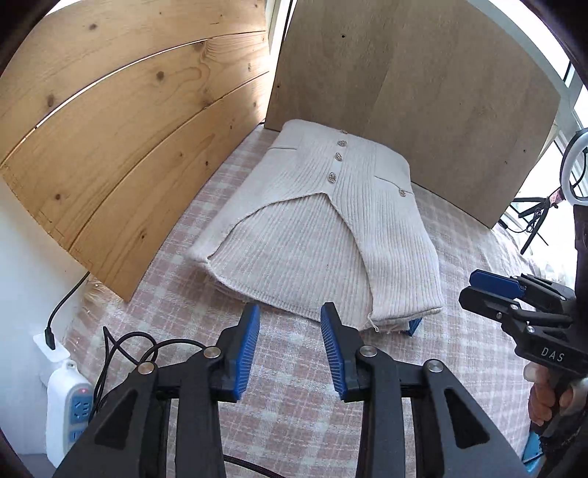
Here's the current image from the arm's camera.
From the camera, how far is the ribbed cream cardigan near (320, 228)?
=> Approx. 0.216 m
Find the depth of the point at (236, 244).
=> Approx. 0.185 m
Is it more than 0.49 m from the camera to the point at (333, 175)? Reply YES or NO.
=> NO
